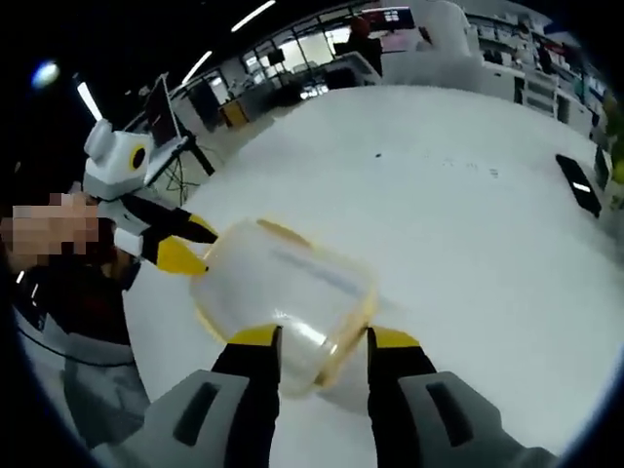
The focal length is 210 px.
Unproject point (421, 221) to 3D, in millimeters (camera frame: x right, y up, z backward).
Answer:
(122, 18, -229)

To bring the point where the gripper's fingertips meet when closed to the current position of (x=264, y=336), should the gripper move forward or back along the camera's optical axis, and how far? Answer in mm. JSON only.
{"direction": "back", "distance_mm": 35}

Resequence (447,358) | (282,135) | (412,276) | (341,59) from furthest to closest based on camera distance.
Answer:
1. (341,59)
2. (282,135)
3. (412,276)
4. (447,358)

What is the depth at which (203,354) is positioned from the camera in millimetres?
205

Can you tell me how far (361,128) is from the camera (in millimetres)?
435

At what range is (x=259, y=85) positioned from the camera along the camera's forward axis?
3.822m

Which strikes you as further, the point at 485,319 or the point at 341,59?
the point at 341,59

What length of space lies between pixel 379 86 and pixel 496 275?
2.903 feet

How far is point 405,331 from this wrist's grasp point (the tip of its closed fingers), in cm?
8.1

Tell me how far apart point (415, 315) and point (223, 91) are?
19.795ft

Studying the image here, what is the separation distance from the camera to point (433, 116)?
15.44 inches

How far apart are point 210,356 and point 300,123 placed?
0.651m

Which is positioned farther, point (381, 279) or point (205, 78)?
point (205, 78)

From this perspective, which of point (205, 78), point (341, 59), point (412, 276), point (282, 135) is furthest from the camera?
point (205, 78)

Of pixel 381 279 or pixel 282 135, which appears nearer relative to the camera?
pixel 381 279

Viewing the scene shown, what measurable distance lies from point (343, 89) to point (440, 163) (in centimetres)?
78.9

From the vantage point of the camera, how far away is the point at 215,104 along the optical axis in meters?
4.068

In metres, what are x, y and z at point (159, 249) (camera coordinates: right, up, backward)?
(-0.134, -0.010, -0.133)

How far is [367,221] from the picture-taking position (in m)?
0.256

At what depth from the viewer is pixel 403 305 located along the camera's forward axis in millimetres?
179

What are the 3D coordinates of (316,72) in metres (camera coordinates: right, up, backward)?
(-0.093, 3.862, -3.721)

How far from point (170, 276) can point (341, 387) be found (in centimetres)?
36.8

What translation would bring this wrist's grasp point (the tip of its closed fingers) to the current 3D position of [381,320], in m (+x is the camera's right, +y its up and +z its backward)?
(0.046, -0.023, -0.050)

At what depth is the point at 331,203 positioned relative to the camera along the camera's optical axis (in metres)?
0.297

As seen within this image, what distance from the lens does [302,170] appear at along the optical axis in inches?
15.17

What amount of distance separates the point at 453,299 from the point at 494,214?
135 mm

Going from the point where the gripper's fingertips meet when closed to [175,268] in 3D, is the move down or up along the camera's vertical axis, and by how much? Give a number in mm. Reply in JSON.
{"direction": "up", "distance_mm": 29}
